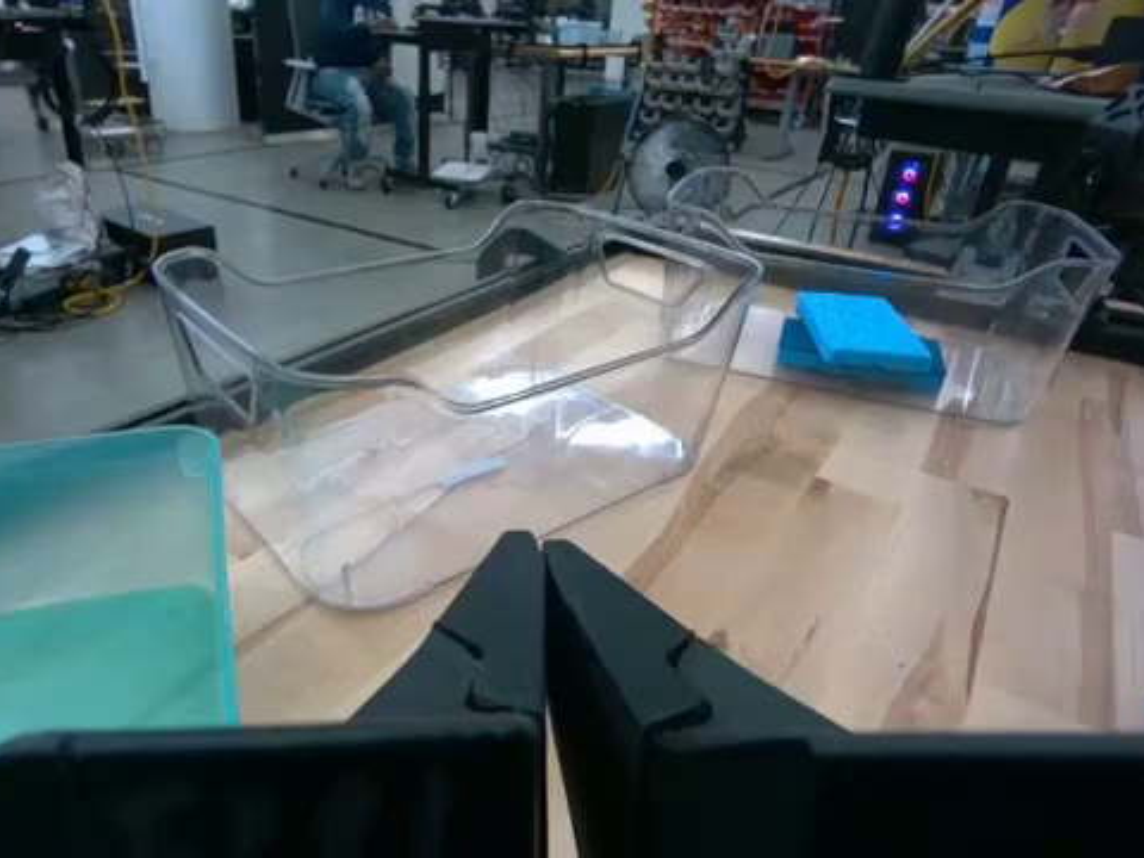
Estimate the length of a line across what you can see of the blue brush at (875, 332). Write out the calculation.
Actual span: about 6.7 cm
Opposite edges: (809, 329), (917, 334)
Apparent span = sqrt((917 - 809)^2 + (334 - 329)^2) = 108 px
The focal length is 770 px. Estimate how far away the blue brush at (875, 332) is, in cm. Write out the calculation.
Distance = focal length * actual span / apparent span = 770 * 6.7 / 108 = 47.8 cm
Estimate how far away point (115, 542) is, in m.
0.31
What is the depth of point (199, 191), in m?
3.42
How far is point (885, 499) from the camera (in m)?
0.41
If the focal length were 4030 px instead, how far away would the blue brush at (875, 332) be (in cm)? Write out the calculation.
Distance = focal length * actual span / apparent span = 4030 * 6.7 / 108 = 250.0 cm
